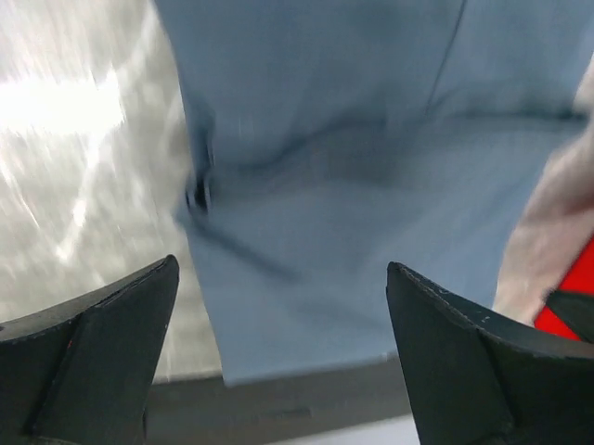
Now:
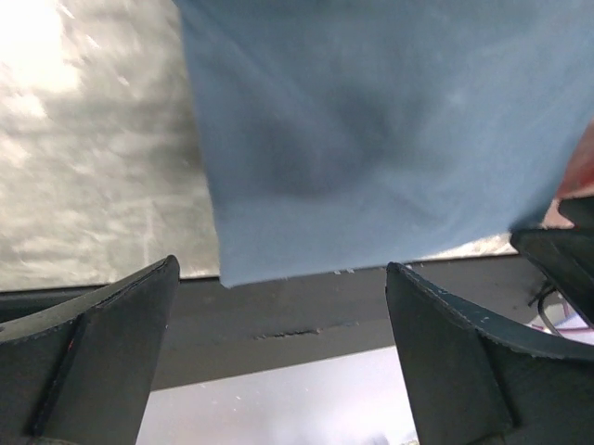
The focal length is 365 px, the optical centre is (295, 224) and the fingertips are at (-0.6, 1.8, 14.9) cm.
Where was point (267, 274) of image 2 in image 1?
[261, 371]
